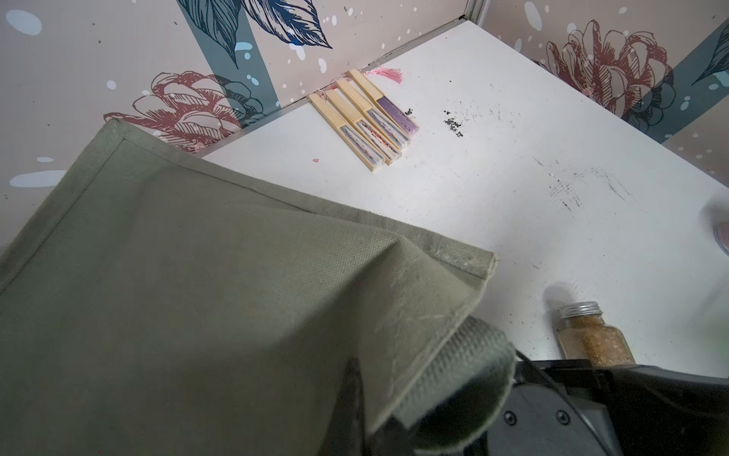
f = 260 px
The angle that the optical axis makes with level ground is 64 degrees.
